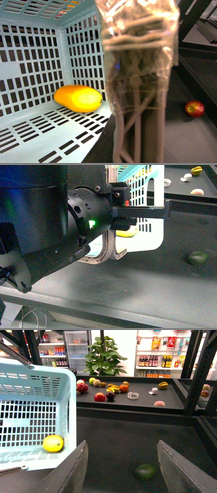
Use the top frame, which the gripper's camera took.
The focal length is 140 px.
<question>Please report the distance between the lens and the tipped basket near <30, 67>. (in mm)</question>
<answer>Its depth is about 300 millimeters.</answer>
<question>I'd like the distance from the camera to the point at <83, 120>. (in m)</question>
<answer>Depth: 0.275 meters.</answer>
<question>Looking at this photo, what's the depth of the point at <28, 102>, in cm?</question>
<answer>30.3 centimeters or so.</answer>
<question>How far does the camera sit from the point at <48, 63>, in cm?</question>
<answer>That's 32.4 centimeters.</answer>
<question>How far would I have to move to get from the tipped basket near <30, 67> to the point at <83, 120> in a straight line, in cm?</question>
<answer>The distance is about 16.6 centimeters.</answer>
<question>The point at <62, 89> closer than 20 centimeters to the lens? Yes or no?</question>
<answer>No.</answer>
